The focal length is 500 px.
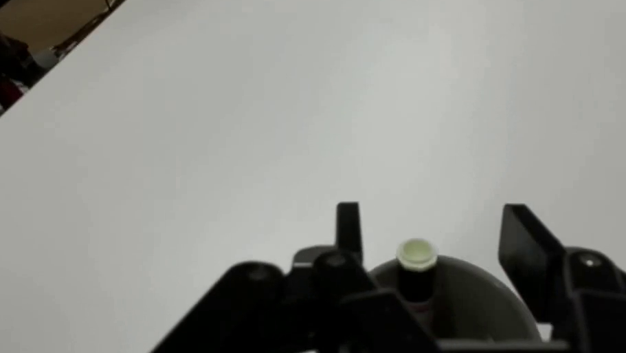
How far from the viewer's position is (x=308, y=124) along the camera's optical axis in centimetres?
40.1

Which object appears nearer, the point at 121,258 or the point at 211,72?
the point at 121,258

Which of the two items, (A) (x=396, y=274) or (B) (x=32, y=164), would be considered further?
(B) (x=32, y=164)

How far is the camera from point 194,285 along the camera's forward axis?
13.32 inches

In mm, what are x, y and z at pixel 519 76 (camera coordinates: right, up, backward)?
(175, 85, -417)

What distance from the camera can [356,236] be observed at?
5.49 inches

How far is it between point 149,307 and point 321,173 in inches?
5.86

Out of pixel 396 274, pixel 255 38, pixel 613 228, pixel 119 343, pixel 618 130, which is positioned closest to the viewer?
pixel 396 274

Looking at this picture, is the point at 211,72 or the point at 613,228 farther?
the point at 211,72

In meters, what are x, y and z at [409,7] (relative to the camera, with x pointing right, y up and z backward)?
(0.090, 0.156, -0.463)

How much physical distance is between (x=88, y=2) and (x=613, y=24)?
163.6 cm

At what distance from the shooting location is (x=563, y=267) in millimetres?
121

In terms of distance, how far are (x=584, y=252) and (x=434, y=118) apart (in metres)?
0.283

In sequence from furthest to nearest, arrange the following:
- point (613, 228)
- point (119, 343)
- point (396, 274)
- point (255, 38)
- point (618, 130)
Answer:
point (255, 38), point (618, 130), point (613, 228), point (119, 343), point (396, 274)

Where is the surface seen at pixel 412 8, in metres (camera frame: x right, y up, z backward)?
(0.093, 0.156, -0.463)

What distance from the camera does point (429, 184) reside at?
0.369m

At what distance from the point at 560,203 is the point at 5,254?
38.8cm

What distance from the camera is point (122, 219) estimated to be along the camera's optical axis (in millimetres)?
365

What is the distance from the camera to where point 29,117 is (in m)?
0.416

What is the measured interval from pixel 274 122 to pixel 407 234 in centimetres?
13.8

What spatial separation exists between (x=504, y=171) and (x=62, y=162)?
13.06 inches

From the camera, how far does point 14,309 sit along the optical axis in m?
0.336

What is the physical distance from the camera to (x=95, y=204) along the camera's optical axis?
37.2 cm
